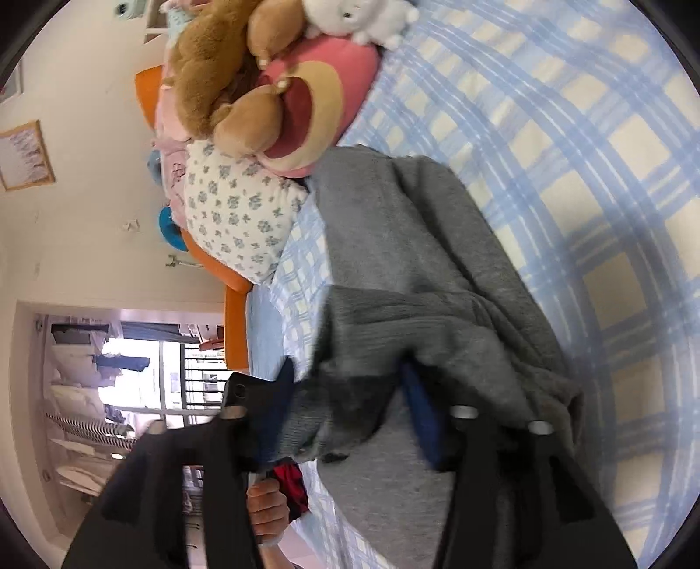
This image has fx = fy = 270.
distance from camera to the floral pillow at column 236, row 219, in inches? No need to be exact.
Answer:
roughly 23 inches
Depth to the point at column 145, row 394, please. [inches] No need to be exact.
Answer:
roughly 86 inches
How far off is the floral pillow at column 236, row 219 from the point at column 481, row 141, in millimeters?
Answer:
roughly 578 millimeters
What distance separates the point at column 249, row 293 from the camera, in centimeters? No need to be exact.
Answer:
roughly 125 centimeters
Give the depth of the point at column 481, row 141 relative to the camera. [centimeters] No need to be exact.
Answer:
roughly 16 centimeters
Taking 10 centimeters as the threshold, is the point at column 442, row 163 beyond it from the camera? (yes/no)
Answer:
yes
